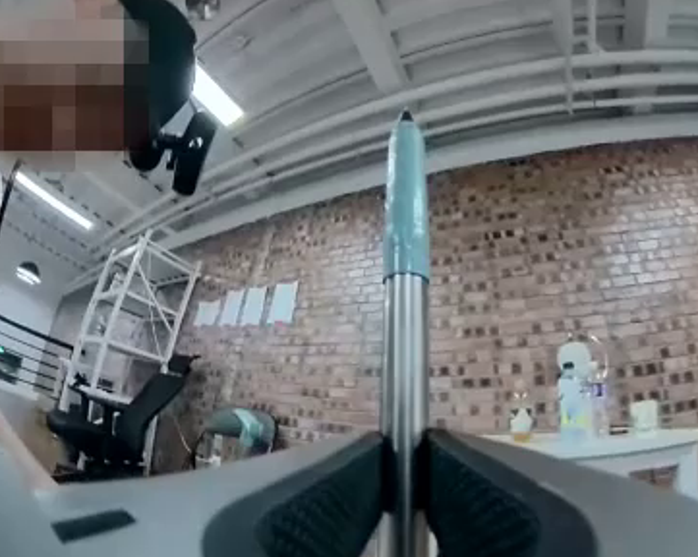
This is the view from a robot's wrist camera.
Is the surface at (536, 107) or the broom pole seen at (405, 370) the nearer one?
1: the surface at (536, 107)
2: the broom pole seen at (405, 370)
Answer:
2
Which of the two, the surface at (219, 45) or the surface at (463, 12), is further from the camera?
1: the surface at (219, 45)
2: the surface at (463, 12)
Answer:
1
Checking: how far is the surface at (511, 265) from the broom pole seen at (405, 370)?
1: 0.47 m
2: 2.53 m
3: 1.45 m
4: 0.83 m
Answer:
3
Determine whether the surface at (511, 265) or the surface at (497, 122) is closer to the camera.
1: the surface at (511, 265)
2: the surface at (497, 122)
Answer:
1
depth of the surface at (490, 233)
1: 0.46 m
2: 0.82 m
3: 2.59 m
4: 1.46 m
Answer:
4
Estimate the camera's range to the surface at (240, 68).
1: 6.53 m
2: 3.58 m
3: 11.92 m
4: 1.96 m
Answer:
4
